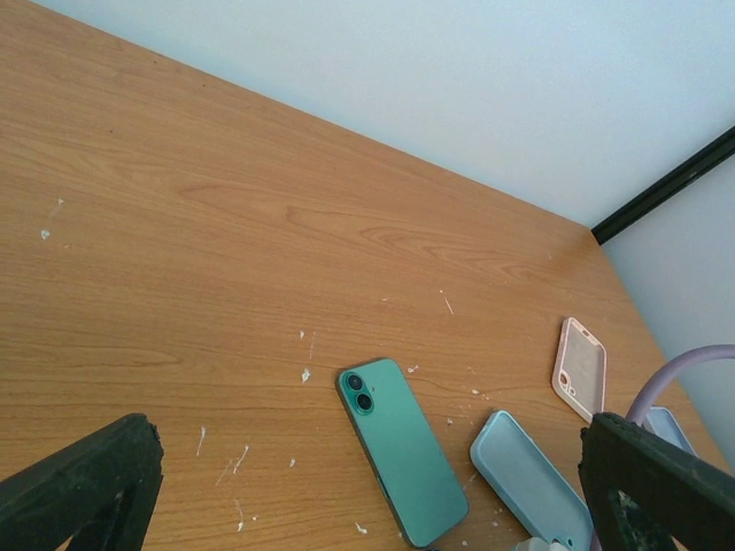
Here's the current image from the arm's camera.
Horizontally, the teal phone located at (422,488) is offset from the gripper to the right.
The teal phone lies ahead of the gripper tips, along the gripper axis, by 19 cm.
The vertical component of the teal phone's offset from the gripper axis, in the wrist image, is 23 cm down.
